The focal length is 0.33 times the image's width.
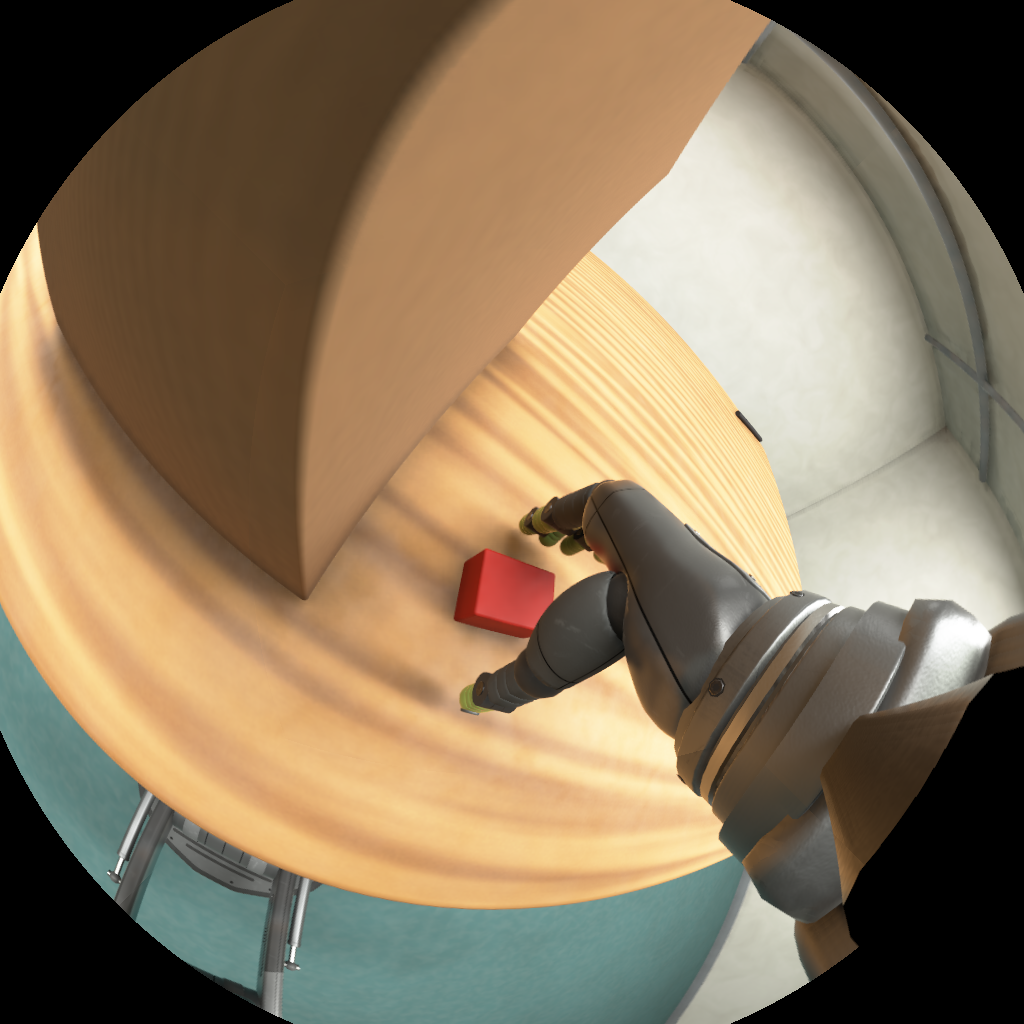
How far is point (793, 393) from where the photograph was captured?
7.956 ft

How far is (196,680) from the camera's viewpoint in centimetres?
9.6

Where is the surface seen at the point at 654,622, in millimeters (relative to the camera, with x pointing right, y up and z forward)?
(35, -27, 74)

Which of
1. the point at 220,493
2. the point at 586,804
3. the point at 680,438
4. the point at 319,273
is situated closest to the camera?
the point at 319,273

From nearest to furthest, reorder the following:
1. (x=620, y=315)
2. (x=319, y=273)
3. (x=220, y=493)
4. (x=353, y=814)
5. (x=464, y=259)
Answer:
(x=319, y=273), (x=464, y=259), (x=220, y=493), (x=353, y=814), (x=620, y=315)

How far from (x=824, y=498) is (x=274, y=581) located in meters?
5.10

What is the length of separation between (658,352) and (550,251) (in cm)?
80.2

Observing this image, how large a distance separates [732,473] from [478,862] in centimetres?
84.7

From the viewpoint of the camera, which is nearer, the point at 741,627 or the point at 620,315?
the point at 741,627

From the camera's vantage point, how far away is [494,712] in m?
0.18

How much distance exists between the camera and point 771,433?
112.20 inches

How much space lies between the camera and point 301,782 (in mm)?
104

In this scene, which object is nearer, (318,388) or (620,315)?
(318,388)

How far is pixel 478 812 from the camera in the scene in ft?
0.47

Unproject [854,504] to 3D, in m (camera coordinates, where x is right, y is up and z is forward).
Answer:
(4.173, 0.091, 2.558)

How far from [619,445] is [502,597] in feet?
0.91

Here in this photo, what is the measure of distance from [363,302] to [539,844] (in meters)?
0.28

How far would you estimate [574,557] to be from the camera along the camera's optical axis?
268mm

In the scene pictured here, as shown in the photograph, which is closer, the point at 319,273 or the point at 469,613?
the point at 319,273

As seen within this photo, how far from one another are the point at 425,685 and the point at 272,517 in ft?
0.45

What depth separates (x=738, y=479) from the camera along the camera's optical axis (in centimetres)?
70.5

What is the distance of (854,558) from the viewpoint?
2313 millimetres

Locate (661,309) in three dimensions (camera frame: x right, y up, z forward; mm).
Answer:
(1360, 1842, 2457)
